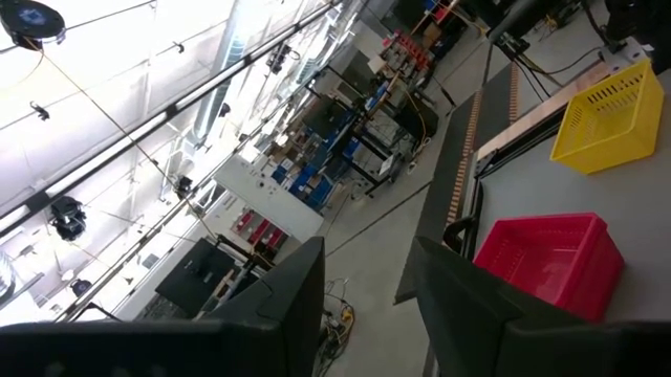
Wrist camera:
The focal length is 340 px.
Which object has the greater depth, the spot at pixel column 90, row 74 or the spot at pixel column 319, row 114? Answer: The spot at pixel column 319, row 114.
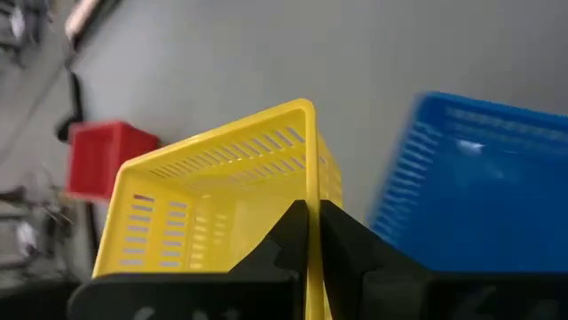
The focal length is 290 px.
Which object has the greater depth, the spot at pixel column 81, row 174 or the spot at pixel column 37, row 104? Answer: The spot at pixel column 37, row 104.
